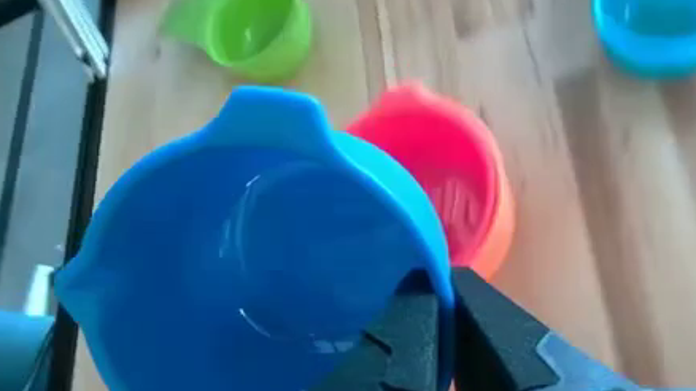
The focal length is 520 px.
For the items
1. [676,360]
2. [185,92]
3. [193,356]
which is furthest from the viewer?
[185,92]

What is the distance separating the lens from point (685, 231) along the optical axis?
201mm

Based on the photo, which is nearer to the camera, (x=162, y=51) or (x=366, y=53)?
(x=366, y=53)

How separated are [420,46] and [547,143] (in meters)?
0.096

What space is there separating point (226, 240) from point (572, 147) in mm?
173

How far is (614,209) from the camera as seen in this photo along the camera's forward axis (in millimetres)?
217

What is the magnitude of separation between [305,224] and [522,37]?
19.0 cm

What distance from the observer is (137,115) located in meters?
0.389

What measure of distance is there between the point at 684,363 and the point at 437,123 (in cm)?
13.5

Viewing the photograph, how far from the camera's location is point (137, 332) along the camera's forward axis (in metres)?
0.114

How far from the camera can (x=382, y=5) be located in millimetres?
314

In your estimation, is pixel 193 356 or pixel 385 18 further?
pixel 385 18

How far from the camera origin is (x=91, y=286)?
10.6 centimetres

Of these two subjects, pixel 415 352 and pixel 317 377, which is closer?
pixel 415 352

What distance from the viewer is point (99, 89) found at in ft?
1.380

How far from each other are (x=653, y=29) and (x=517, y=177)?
0.093 meters

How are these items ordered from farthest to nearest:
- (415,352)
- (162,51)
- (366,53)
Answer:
(162,51) → (366,53) → (415,352)

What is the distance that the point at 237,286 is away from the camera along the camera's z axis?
0.137 meters

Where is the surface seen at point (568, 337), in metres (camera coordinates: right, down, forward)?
(0.094, 0.060, 0.210)

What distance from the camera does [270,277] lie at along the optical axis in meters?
0.137

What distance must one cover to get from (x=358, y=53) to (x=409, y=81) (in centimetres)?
4.3

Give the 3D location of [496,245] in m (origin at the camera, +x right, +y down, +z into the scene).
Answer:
(0.061, 0.021, 0.207)

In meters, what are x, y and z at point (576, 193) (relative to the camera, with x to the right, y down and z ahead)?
(0.104, -0.001, 0.227)
